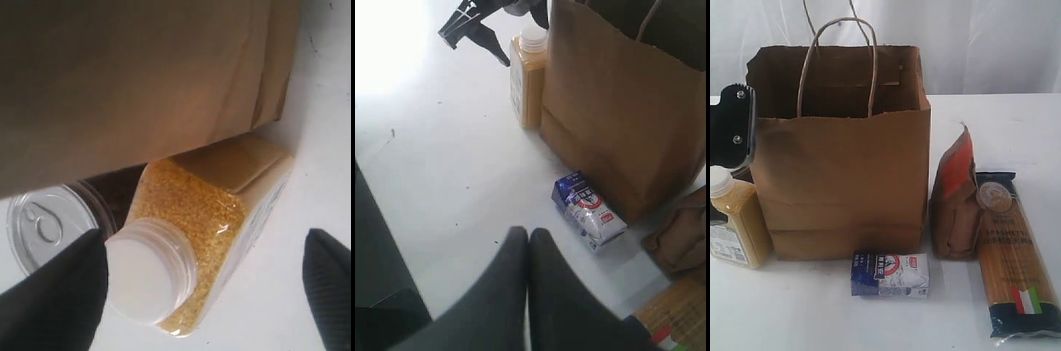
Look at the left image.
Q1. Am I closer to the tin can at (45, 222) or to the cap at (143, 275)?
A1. the cap

